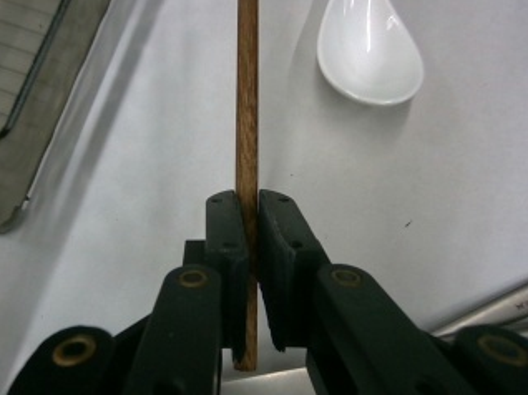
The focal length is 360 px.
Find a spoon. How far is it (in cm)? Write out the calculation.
Pixel: (371, 60)
Edges: (317, 50), (417, 50)
Apparent span = 417 - 317 = 100 px
Real span ≈ 4.2 cm
Depth = focal length × real span / apparent span = 360 × 4.2 / 100 = 15.1 cm
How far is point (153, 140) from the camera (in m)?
0.158
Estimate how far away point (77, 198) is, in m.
0.155
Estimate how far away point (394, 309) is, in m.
0.060
